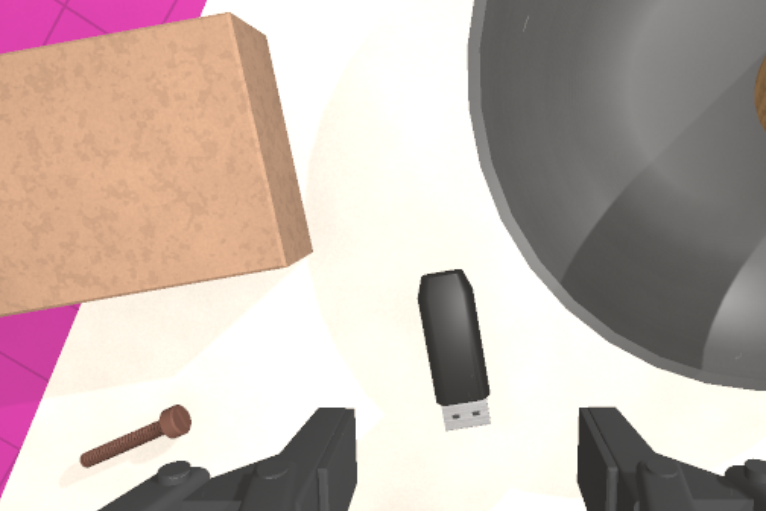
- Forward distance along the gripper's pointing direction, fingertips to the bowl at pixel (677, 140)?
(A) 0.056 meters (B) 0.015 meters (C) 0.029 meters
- A
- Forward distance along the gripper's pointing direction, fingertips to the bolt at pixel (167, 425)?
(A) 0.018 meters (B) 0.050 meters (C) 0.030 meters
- B
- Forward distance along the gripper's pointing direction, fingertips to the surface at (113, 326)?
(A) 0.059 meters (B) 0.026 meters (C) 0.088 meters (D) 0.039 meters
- A
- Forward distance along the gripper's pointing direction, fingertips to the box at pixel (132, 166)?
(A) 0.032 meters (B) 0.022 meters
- A
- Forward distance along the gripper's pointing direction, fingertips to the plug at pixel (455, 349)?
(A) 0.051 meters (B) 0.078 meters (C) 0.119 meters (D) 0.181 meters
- A
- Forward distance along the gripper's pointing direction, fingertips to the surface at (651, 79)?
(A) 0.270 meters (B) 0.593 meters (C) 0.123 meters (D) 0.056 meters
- D
